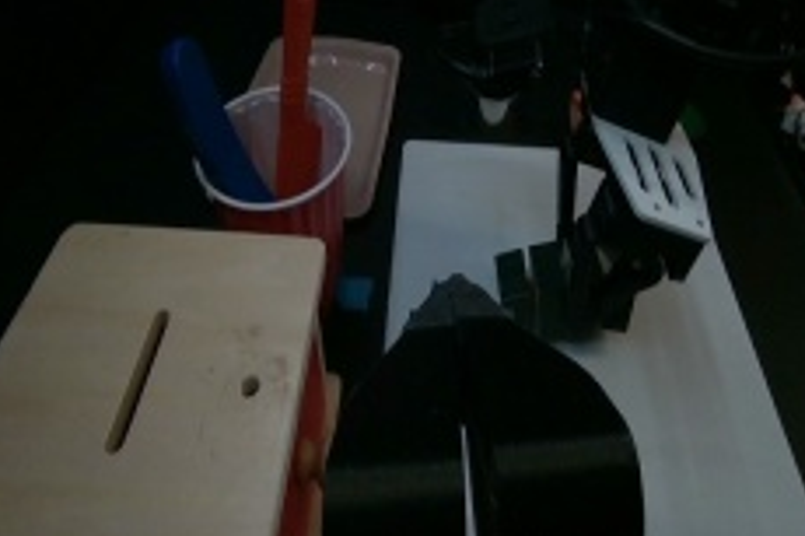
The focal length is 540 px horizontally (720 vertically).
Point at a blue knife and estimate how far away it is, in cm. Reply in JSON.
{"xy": [194, 113], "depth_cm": 26.9}
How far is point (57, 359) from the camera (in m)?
0.226
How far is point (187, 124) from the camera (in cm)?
27.1
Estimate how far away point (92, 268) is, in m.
0.256
